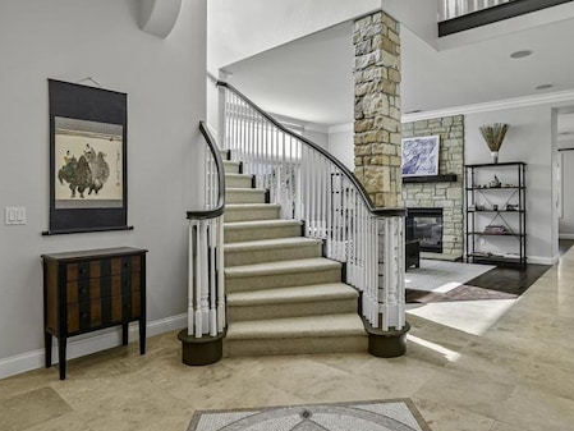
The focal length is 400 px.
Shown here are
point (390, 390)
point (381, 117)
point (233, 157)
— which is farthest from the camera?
point (233, 157)

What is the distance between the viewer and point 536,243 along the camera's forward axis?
683 centimetres

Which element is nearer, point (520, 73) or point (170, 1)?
point (170, 1)

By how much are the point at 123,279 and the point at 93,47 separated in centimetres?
179

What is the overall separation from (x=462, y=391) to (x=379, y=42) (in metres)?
2.99

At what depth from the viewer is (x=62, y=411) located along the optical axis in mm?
2404

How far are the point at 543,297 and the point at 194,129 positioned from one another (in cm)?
432

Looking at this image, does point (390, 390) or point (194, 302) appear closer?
point (390, 390)

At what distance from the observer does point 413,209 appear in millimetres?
8242

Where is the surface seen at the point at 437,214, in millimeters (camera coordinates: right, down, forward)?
(3034, -29, 7913)

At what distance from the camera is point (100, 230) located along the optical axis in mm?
3244

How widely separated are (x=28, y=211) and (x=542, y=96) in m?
7.41

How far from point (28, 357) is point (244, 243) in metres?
1.83

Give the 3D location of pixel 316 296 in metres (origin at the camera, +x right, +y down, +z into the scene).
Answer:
(0.25, 0.67, 3.38)

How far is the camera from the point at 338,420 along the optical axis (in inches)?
85.5

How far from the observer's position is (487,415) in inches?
85.6

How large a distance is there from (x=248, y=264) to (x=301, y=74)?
321 cm

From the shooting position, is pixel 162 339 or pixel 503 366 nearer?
pixel 503 366

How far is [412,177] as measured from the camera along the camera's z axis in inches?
321

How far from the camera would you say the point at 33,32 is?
2.91m

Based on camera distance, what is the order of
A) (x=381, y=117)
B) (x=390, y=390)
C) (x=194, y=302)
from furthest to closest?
(x=381, y=117) → (x=194, y=302) → (x=390, y=390)

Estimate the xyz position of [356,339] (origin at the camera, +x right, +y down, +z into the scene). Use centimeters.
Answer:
(54, 95, 311)

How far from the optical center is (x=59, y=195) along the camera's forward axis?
3050 millimetres
